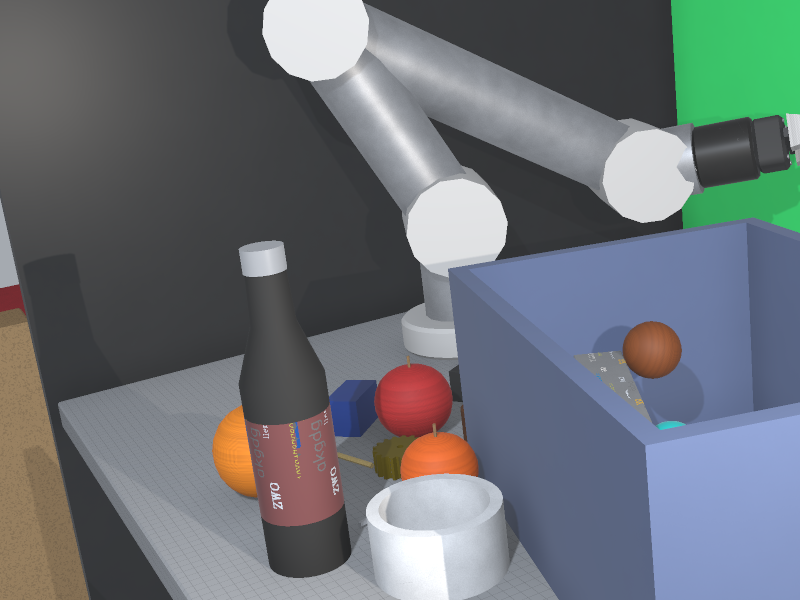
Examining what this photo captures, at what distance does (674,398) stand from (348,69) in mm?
465

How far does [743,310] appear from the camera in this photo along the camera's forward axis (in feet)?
2.975

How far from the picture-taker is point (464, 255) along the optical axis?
114.8 cm

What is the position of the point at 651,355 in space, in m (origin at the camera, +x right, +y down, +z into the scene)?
(0.182, 0.040, 0.795)

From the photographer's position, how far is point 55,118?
1.140m

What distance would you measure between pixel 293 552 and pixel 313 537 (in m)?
0.018

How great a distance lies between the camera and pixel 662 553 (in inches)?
20.31

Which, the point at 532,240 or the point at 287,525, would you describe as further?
the point at 532,240

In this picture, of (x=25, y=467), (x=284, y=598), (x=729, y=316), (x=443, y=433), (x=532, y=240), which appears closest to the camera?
(x=284, y=598)

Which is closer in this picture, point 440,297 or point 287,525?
point 287,525

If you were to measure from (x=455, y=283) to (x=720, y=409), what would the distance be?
0.264 m

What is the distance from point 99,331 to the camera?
1.203 meters

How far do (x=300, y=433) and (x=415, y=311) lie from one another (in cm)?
51.9

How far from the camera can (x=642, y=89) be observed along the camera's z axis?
1474 millimetres

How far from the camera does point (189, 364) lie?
1.257m

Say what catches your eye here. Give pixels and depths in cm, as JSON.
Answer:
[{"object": "block", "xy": [353, 407], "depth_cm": 99.0}, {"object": "ball", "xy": [652, 349], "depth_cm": 79.5}]

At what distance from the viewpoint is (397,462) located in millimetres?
897

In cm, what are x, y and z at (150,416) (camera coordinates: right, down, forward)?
(-25.4, 11.9, 111.8)
